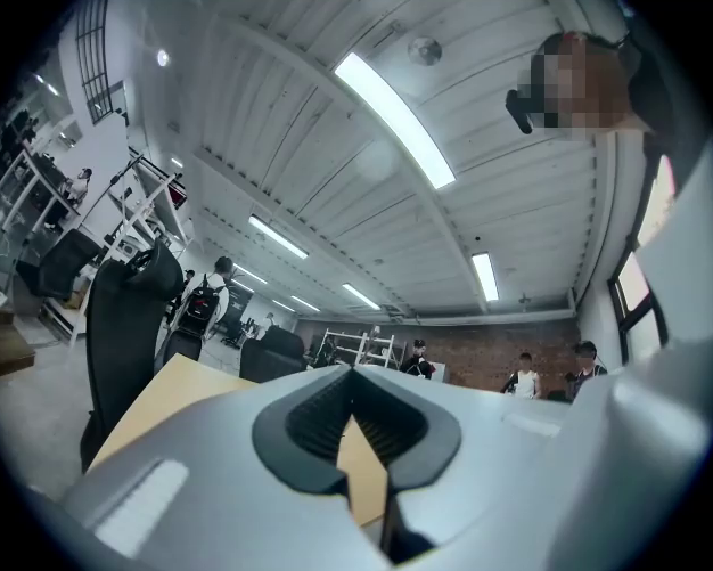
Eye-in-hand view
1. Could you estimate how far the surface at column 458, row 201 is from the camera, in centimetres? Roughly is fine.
125
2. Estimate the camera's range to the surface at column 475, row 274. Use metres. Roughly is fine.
1.88
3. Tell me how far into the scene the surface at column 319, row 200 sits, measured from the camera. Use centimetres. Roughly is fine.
170
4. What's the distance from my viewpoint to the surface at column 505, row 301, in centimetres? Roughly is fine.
220
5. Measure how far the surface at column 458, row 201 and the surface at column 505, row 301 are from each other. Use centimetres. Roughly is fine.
199
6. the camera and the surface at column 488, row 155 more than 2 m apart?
No
